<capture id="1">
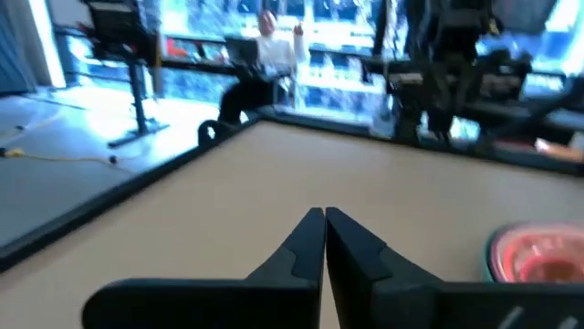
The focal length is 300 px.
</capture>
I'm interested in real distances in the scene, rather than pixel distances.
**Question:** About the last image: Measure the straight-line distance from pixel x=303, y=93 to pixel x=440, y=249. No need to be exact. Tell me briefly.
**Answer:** ~2.67 m

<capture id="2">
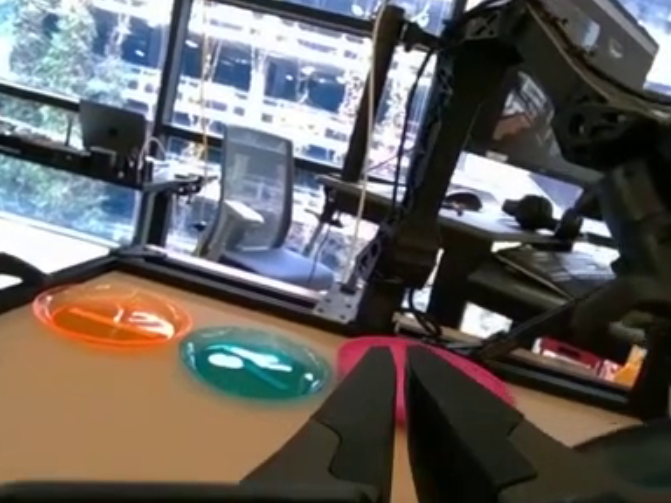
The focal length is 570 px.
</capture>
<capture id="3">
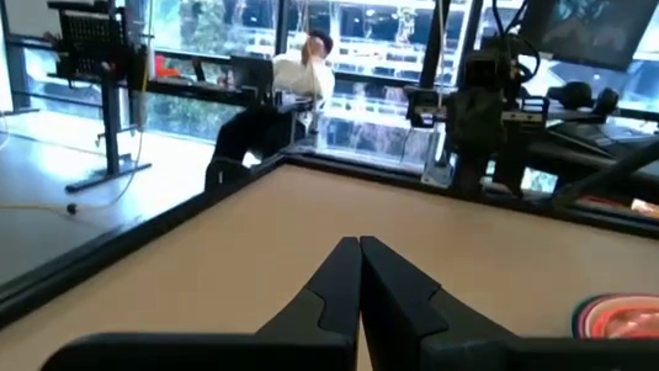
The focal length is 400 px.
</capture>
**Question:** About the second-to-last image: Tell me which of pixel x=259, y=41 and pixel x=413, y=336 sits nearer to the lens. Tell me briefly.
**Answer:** It's pixel x=413, y=336.

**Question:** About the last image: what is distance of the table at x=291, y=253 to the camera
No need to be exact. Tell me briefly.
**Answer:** Around 0.49 m.

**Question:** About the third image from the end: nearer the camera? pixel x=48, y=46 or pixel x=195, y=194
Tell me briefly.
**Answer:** That would be pixel x=195, y=194.

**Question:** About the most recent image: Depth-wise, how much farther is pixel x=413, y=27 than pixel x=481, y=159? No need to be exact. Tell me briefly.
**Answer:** About 2.29 m.

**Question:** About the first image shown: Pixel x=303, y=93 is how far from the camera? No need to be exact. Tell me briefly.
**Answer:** Somewhere near 2.90 m.

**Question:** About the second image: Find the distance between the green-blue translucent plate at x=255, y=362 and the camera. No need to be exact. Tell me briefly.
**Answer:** 0.59 m, roughly.

